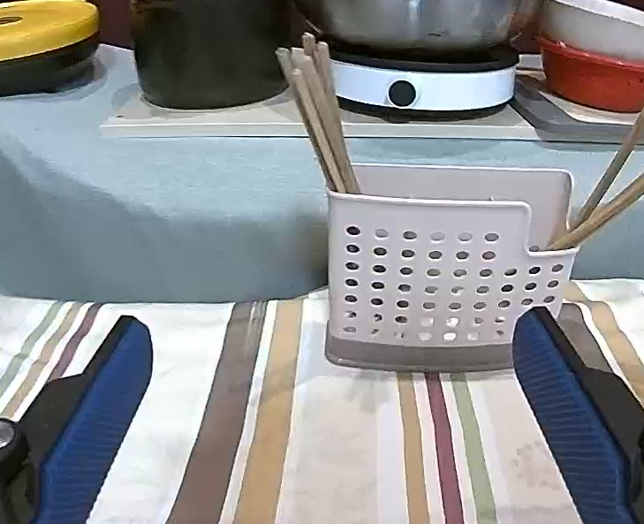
1. In the actual world, the holder @ (440, 284) is how far from the striped cloth @ (325, 513), in cm?
That's roughly 17.6 cm.
2. What is the distance between the camera and the holder @ (440, 284), in cm?
I'd say 37.7 cm.
3. I want to know how far the striped cloth @ (325, 513) is from the camera. Measure in cm.
30.4 cm from the camera.
4. Can you measure the surface at (457, 337) to the surface at (69, 456), in cm?
Looks like 35.1 cm.
5. Nearer to camera: the surface at (201, 34), or the surface at (293, 431)?
That's the surface at (293, 431).
